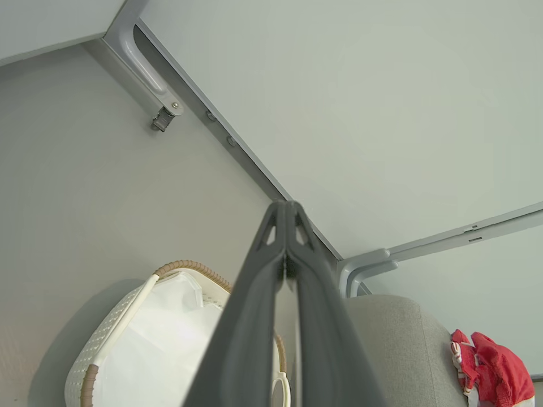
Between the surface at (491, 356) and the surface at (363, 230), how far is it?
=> 0.476 m
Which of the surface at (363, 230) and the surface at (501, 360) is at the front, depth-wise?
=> the surface at (501, 360)
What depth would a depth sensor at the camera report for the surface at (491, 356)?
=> 0.541 m
